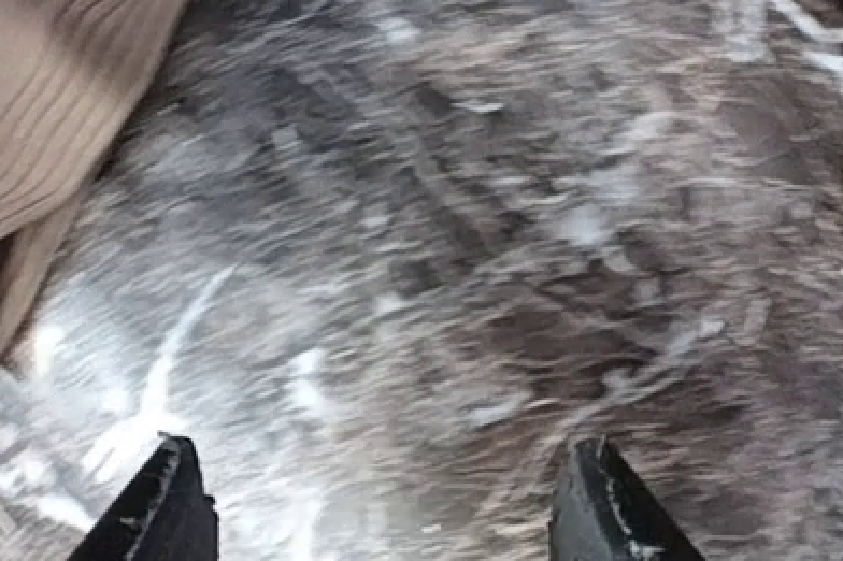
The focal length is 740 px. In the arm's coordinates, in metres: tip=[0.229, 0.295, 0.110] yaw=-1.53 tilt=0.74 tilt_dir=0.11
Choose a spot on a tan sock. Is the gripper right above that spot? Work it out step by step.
Tan sock: pixel (56, 29)
Going straight down, the gripper lands at: (414, 401)
Offset right in the picture ≈ -0.101 m
Offset up in the picture ≈ 0.101 m
Picture right, in the arm's axes = (cos(yaw), sin(yaw)) = (cos(-1.53), sin(-1.53)) = (0.041, -0.999)
Picture up, in the arm's axes = (-sin(yaw), cos(yaw)) = (0.999, 0.041)
Move = offset right * picture right + offset up * picture up = -0.101 * (0.041, -0.999) + 0.101 * (0.999, 0.041) = (0.097, 0.105) m
Goal = tip + move = (0.229, 0.295) + (0.097, 0.105) = (0.326, 0.400) m
Length of the move = sqrt(0.097^2 + 0.105^2) = 0.143 m
Lined up (within 0.02 m)? 0.143 >= 0.02, so no
